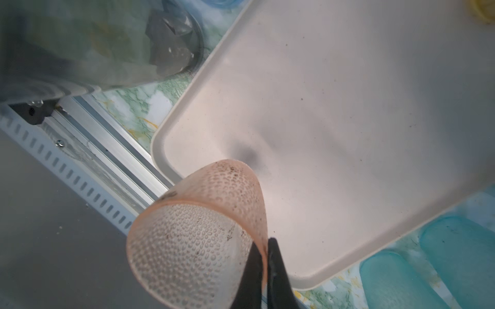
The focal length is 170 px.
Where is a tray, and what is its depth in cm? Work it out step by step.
Location: (344, 94)
Edges: (237, 19), (450, 206)
Span in the image = √((450 - 237)² + (206 - 19)²) = 283 px
Actual span ≈ 29.4 cm
Depth = focal length · actual span / span in the image = 170 · 29.4 / 283 = 17.7 cm
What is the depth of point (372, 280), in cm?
19.6
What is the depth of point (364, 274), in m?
0.21
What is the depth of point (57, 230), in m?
0.26
